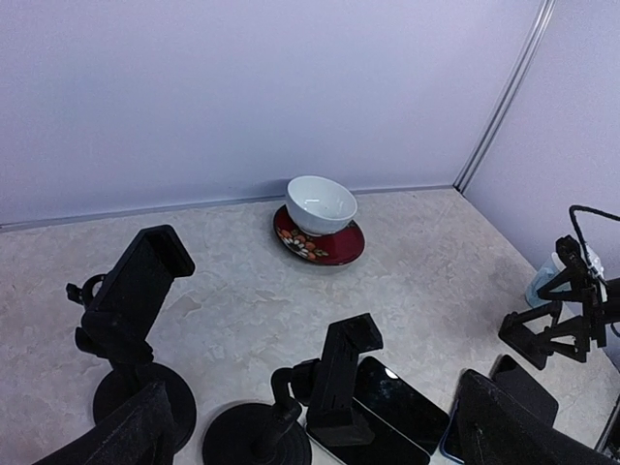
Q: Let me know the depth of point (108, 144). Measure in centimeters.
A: roughly 44.1 centimeters
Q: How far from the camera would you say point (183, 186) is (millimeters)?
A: roughly 559 millimeters
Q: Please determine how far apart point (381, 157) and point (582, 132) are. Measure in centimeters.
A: roughly 52.4 centimeters
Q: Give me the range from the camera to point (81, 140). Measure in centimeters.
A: roughly 41.4 centimeters
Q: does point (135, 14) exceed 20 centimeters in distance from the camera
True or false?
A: true
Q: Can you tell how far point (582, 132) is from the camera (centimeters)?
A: roughly 62.5 centimeters
